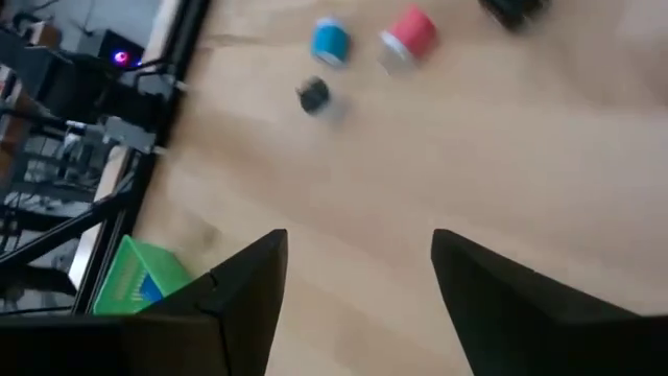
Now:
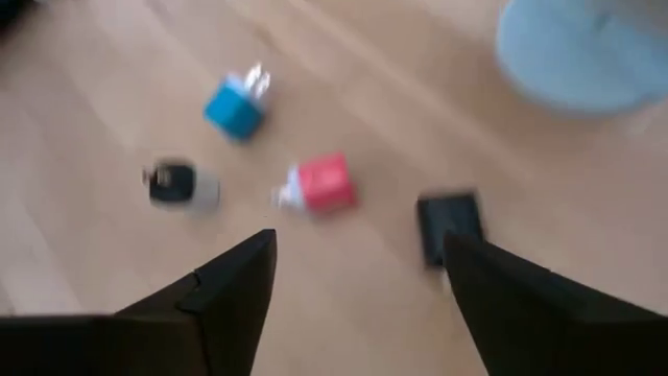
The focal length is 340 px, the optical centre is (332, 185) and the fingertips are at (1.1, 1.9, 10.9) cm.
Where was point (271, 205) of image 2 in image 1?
[384, 80]
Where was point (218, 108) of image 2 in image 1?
[320, 41]
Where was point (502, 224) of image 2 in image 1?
out of view
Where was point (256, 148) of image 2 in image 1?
[355, 60]
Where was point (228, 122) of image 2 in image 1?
[330, 47]
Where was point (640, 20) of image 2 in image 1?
out of view
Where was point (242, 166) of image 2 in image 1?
[352, 75]
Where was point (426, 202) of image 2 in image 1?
out of view
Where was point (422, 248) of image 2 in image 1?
[501, 22]
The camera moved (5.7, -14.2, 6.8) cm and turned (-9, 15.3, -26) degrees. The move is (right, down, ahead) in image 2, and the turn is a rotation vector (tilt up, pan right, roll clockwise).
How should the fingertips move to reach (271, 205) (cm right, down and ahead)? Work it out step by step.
Same point in image 1: (384, 80)
Lens distortion: small
Without the rotation = (384, 80) rotated by (9, -15.3, 26) degrees = (350, 38)
Shift in y = 38 - 205 = -167 px
Pixels from centre = 38 - 185 = -147 px
Depth = (focal length · move down - pixels from centre · move ahead) / shift = (340 · (-14.2) - (-147) · 6.8) / (-167) = (-4828 - (-999.6)) / (-167) = -3828.4 / (-167) = 22.9 cm
Right of the camera = (x - centre x) · depth / focal length = (271 - 332) · 22.9 / 340 = -4.1 cm
Down from the camera = (y - centre y) · depth / focal length = (205 - 185) · 22.9 / 340 = 1.3 cm
Offset = (right, down, depth) - fingertips = (-4.1, 1.3, 22.9) - (1.1, 1.9, 10.9) = (-5.2, -0.6, 12.0) cm
Between the fingers? no
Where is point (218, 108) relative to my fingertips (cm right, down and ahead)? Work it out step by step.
Same point in image 1: (320, 41)
Lens distortion: small
Without the rotation = (320, 41) rotated by (9, -15.3, 26) degrees = (310, -40)
Shift in y = -40 - 108 = -148 px
Pixels from centre = -40 - 185 = -225 px
Depth = (focal length · move down - pixels from centre · move ahead) / shift = (340 · (-14.2) - (-225) · 6.8) / (-148) = (-4828 - (-1530)) / (-148) = -3298 / (-148) = 22.3 cm
Right of the camera = (x - centre x) · depth / focal length = (218 - 332) · 22.3 / 340 = -7.5 cm
Down from the camera = (y - centre y) · depth / focal length = (108 - 185) · 22.3 / 340 = -5.1 cm
Offset = (right, down, depth) - fingertips = (-7.5, -5.1, 22.3) - (1.1, 1.9, 10.9) = (-8.6, -7.0, 11.4) cm
Between the fingers? no
